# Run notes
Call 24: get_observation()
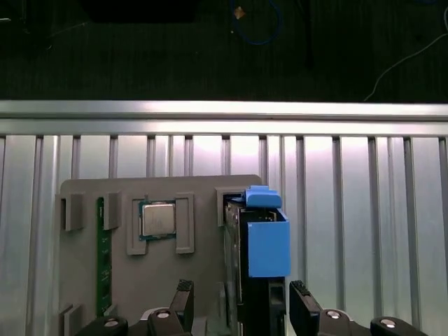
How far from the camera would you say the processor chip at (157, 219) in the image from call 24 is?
0.268 m

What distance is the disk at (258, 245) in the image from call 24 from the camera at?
0.131 m

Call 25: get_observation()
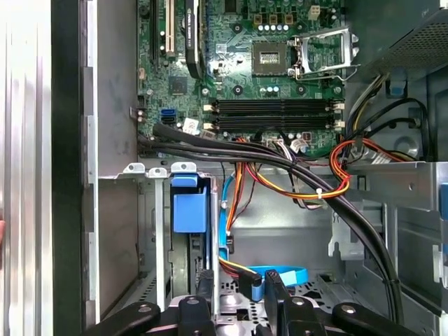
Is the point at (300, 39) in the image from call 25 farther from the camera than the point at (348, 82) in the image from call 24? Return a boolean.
False

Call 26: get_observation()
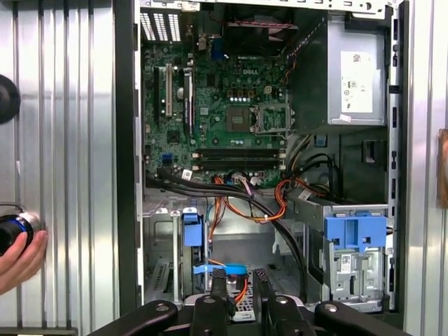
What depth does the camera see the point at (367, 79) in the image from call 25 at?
0.329 m

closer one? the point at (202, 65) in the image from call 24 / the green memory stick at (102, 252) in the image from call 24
The green memory stick at (102, 252) in the image from call 24

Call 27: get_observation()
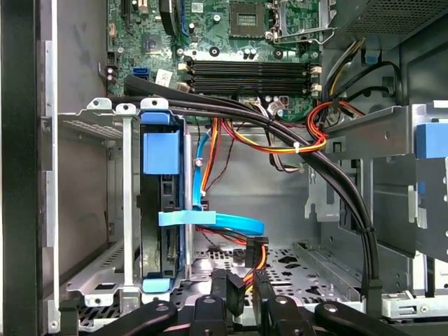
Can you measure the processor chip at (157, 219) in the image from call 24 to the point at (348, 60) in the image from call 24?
1.167 m

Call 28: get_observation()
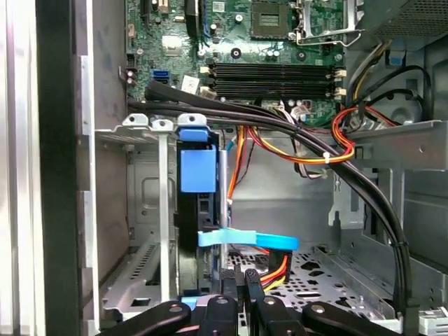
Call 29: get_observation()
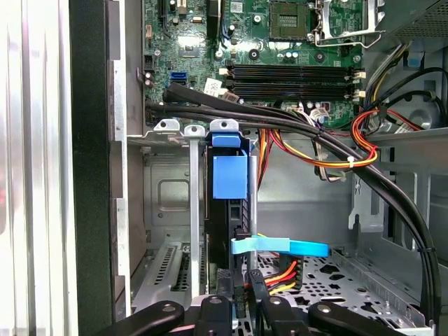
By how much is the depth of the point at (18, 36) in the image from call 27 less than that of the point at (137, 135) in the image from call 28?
0.050 m

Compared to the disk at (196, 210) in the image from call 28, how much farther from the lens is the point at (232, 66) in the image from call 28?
0.129 m

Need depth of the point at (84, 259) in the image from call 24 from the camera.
0.270 m

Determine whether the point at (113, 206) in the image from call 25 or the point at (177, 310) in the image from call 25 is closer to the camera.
The point at (177, 310) in the image from call 25

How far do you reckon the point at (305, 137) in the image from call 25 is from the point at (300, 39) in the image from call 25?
0.115 m

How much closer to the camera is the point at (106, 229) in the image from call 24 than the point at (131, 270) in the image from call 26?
0.064 m

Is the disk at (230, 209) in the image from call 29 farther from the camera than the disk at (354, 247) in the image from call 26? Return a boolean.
False

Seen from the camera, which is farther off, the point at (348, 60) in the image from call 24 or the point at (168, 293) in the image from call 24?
The point at (348, 60) in the image from call 24

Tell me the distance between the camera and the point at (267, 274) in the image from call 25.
0.151 m

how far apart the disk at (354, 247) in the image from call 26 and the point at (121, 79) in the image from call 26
0.347 m

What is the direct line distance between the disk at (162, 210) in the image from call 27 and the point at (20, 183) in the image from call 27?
0.081 m

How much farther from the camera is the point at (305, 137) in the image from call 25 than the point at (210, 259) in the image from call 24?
0.046 m

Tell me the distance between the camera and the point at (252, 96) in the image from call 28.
0.307 m

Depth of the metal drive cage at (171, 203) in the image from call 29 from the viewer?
0.321 m

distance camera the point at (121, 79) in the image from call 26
0.310 m

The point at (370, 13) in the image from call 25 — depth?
0.276 m

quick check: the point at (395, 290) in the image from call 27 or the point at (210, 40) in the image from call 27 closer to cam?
The point at (395, 290) in the image from call 27

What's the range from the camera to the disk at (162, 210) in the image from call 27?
0.177 m

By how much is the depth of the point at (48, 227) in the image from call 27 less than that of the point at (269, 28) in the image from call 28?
0.149 m

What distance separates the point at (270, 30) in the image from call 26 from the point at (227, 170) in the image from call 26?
0.226 m

